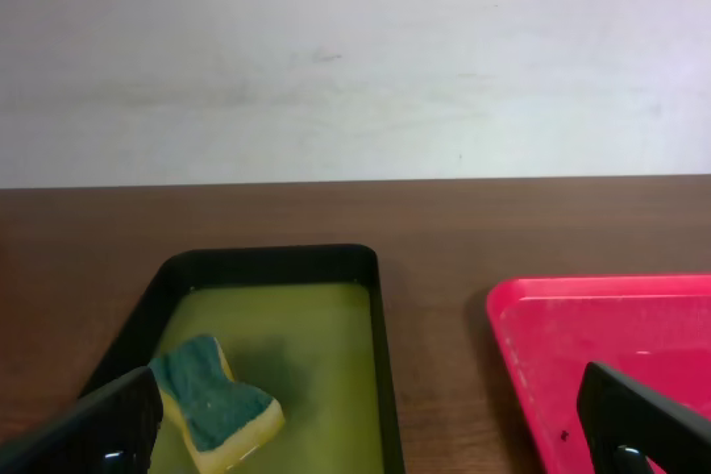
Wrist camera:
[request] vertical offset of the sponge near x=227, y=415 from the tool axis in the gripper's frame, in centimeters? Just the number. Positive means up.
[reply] -13.0
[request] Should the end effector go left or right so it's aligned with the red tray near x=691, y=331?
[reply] right
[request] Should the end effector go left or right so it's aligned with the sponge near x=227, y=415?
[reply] left
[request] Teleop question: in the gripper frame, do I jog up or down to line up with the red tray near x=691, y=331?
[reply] down
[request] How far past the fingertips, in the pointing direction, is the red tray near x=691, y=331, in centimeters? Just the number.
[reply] 20.8
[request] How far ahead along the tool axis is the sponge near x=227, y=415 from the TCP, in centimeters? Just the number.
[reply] 10.6
